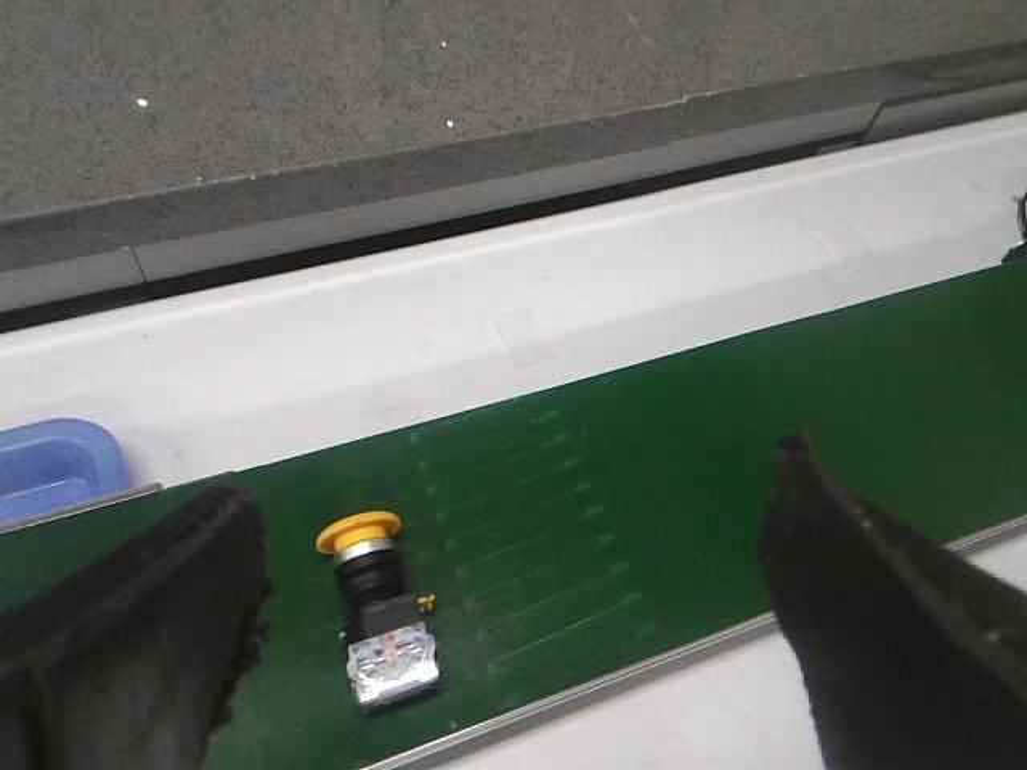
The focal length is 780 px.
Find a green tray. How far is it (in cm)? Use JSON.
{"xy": [583, 514], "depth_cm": 39.7}
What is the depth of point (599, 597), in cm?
37.4
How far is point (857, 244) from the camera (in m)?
0.616
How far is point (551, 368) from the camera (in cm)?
52.3
